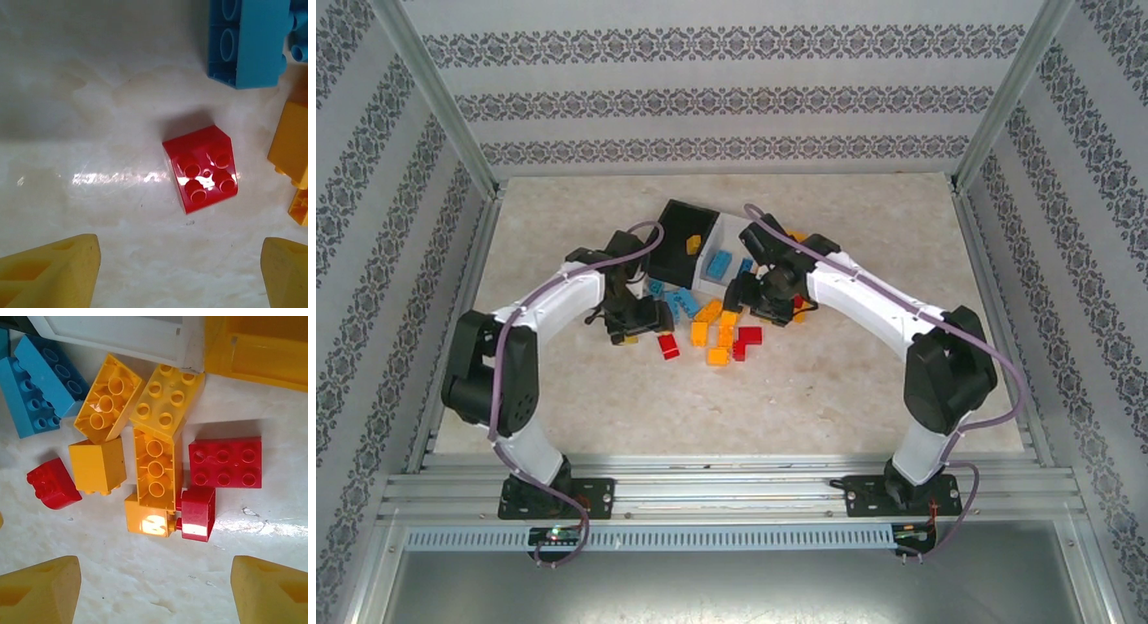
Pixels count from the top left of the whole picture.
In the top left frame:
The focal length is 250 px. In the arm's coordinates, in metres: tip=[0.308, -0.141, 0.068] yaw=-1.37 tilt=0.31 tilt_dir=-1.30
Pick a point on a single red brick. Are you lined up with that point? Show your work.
Single red brick: at (201, 169)
Spot straight below the gripper: (150, 176)
Gap right in the picture: about 0.022 m
Gap up in the picture: about 0.012 m
Picture right, in the arm's axes = (cos(yaw), sin(yaw)) = (cos(-1.37), sin(-1.37)) = (0.199, -0.980)
Picture up, in the arm's axes = (-sin(yaw), cos(yaw)) = (0.980, 0.199)
Move = gap right * picture right + gap up * picture up = 0.022 * (0.199, -0.980) + 0.012 * (0.980, 0.199) = (0.016, -0.019) m
New position = tip + move = (0.308, -0.141) + (0.016, -0.019) = (0.324, -0.160) m
Distance to move = sqrt(0.016^2 + (-0.019)^2) = 0.025 m
Lined up (within 0.02 m)? 0.025 >= 0.02, so no
